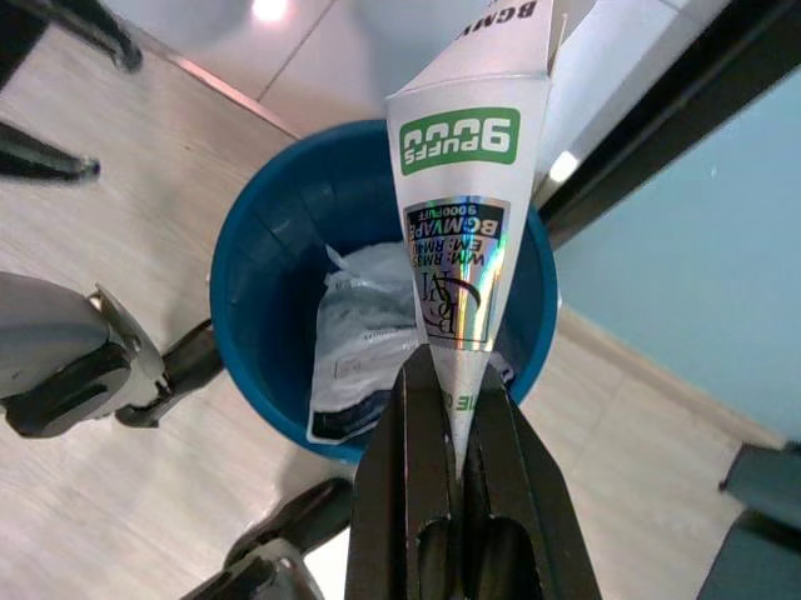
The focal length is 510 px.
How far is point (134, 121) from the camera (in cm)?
74.1
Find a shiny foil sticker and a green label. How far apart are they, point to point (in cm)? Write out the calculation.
Shiny foil sticker: at (457, 231), depth: about 7.5 cm
Green label: at (473, 134), depth: about 7.5 cm
Difference in the image plane: about 1.5 cm
Depth difference = 7.5 - 7.5 = 0.0 cm
Distance = sqrt(difference in the image plane^2 + depth difference^2) = sqrt(1.5^2 + 0.0^2) = 1.5 cm
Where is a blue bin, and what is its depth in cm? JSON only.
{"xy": [323, 193], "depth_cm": 51.3}
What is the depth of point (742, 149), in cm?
26.7
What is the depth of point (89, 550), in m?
0.657
